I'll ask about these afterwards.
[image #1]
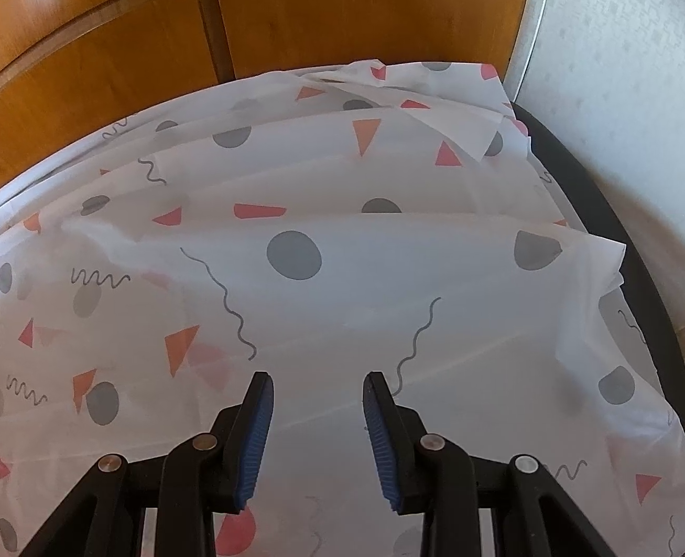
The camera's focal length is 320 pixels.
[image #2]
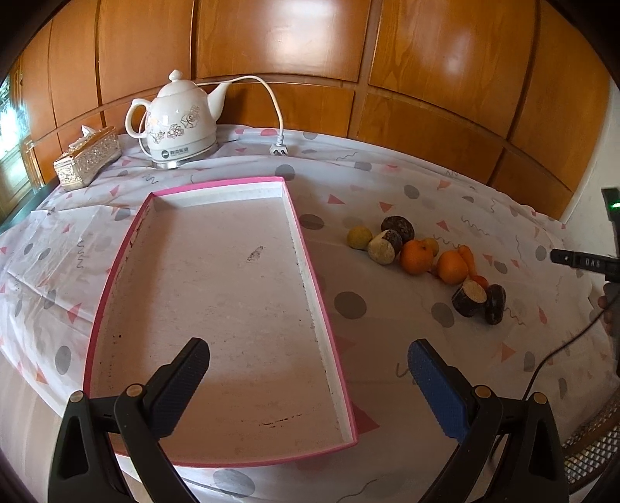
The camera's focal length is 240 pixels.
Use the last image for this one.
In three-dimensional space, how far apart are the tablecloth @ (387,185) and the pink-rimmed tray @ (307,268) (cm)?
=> 26.2
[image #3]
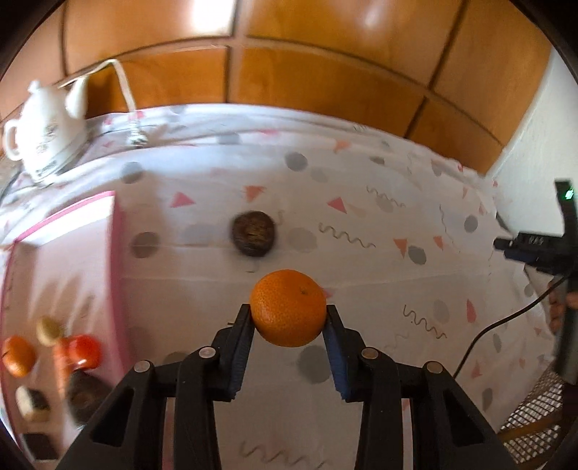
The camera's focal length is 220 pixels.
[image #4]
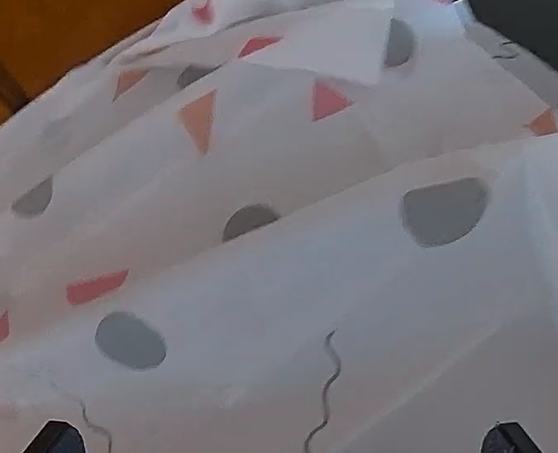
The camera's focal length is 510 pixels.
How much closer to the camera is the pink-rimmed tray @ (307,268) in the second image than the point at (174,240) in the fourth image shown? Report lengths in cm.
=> 5.7
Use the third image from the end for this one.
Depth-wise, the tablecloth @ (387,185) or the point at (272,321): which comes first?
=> point at (272,321)
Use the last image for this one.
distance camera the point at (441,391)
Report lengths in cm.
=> 17.9
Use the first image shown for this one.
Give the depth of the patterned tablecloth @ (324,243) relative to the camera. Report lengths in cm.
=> 17.0
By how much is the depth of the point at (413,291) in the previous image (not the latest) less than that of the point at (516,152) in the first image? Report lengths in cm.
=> 5.1
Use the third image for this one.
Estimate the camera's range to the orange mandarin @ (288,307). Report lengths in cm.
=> 9.9
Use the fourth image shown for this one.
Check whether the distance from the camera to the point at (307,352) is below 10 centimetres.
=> No
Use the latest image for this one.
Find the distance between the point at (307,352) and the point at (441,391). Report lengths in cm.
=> 5.4
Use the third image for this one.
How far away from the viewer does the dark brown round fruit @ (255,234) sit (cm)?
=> 18.9
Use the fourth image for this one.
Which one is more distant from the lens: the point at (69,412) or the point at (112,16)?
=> point at (112,16)
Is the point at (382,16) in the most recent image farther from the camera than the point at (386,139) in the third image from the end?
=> No
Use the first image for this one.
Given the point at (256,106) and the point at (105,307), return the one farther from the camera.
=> point at (256,106)
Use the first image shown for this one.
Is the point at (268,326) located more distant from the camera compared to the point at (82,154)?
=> No
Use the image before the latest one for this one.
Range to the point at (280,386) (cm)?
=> 14.1
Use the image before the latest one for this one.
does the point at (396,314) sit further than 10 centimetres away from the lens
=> Yes
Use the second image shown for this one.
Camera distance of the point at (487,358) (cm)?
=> 18.0
